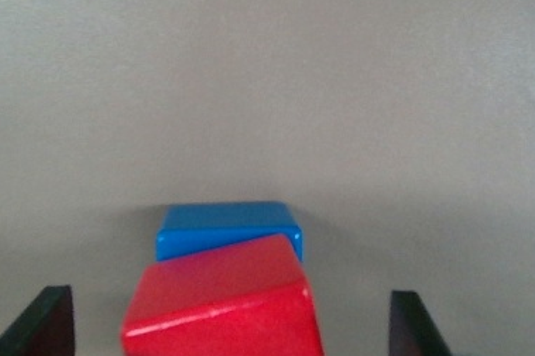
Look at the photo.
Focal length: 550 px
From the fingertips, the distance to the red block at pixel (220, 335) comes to 1.0 inches.
